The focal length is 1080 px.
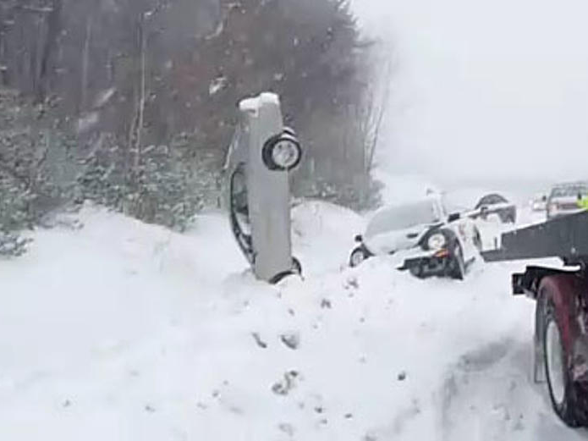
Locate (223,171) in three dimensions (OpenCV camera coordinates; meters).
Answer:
(-1.48, -1.04, 22.82)

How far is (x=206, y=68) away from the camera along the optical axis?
2580cm

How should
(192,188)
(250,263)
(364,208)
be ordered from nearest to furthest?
(250,263), (192,188), (364,208)

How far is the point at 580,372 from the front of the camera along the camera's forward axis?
577 cm

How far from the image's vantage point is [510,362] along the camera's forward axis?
310 inches

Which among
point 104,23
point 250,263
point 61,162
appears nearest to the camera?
point 250,263

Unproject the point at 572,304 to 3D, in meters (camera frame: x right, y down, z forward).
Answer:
(1.57, 0.47, 6.13)

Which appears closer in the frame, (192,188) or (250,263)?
(250,263)

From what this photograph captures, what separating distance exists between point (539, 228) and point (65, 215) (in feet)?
40.2

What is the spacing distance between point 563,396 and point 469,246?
9548mm

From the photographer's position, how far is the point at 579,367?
5.79m

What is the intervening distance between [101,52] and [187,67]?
2.20 metres

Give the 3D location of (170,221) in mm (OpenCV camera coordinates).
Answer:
(-2362, 16, 20638)

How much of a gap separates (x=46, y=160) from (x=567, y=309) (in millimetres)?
12806

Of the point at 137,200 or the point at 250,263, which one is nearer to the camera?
the point at 250,263

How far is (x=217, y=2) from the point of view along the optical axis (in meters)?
29.2

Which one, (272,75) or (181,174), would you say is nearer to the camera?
(181,174)

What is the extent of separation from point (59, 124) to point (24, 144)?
14.4 feet

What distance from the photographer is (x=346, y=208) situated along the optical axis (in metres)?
33.9

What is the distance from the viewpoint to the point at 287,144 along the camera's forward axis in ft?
41.6

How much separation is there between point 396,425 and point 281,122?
7070mm

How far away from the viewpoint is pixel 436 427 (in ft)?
20.8

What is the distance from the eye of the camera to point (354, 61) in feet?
123
